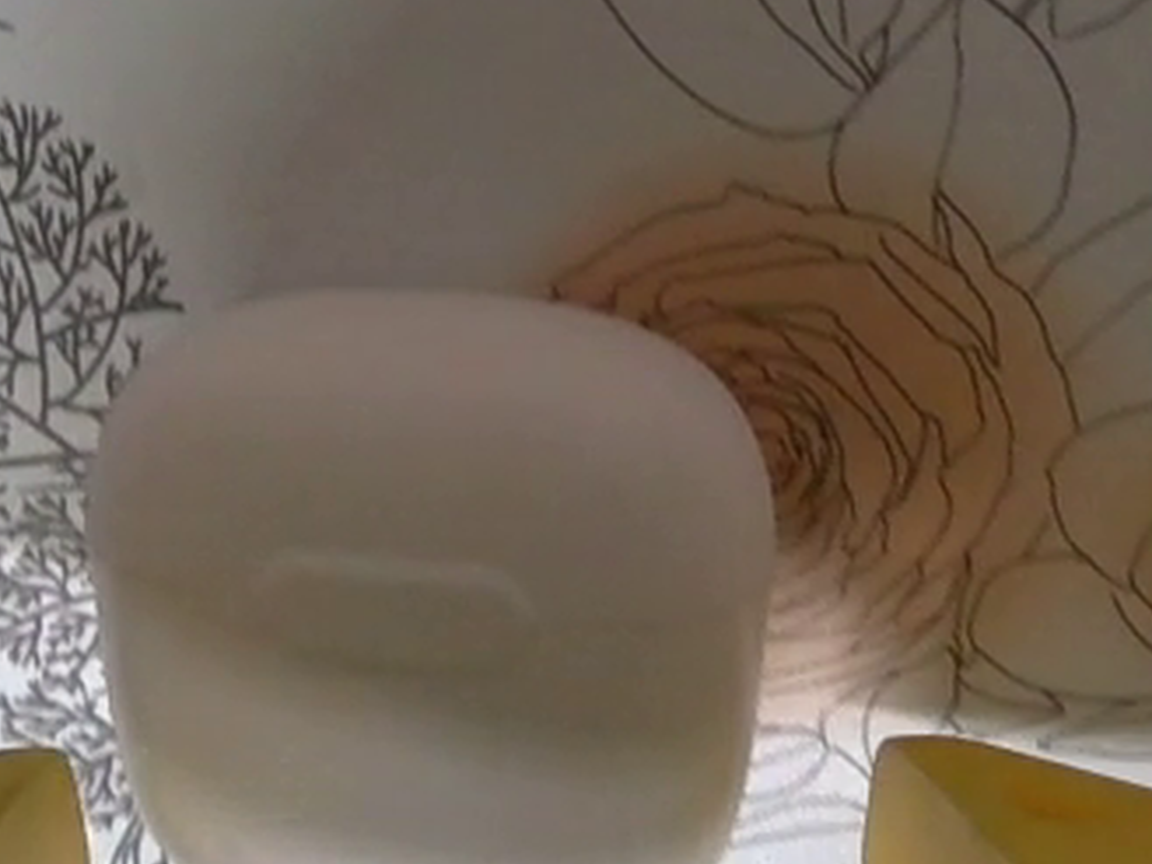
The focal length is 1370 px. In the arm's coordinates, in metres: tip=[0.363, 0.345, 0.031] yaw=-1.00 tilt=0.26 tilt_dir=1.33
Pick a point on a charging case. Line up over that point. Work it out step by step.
Charging case: pixel (432, 582)
Where the gripper would land: (475, 806)
Gap right in the picture ≈ -0.003 m
Gap up in the picture ≈ 0.017 m
Picture right, in the arm's axes = (cos(yaw), sin(yaw)) = (cos(-1.00), sin(-1.00)) = (0.540, -0.841)
Picture up, in the arm's axes = (-sin(yaw), cos(yaw)) = (0.841, 0.540)
Move = gap right × picture right + gap up × picture up = -0.003 × (0.540, -0.841) + 0.017 × (0.841, 0.540) = (0.013, 0.012) m
Target = tip + move = (0.363, 0.345) + (0.013, 0.012) = (0.376, 0.357) m
Distance to move = √(0.013² + 0.012²) = 0.018 m
Already lined up (within 0.02 m)? 0.018 < 0.02, so yes
